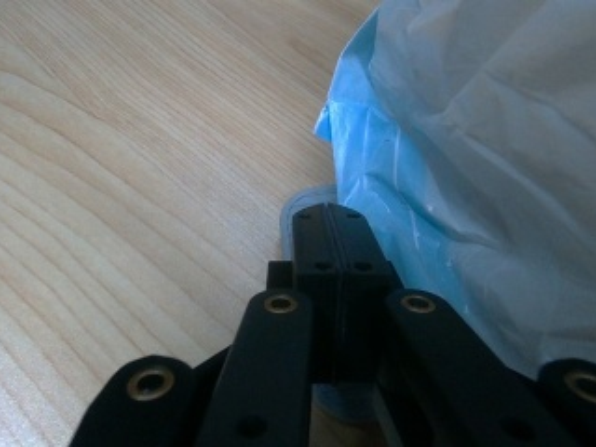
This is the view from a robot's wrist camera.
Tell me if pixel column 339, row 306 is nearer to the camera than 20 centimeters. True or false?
True

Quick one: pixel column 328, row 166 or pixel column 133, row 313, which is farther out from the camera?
pixel column 328, row 166

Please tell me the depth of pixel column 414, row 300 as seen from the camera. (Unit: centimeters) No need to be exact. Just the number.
7

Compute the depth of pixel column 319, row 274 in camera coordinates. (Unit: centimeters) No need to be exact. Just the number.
8

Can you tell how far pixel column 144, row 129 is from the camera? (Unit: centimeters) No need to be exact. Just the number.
15

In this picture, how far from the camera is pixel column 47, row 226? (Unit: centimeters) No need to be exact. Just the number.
12

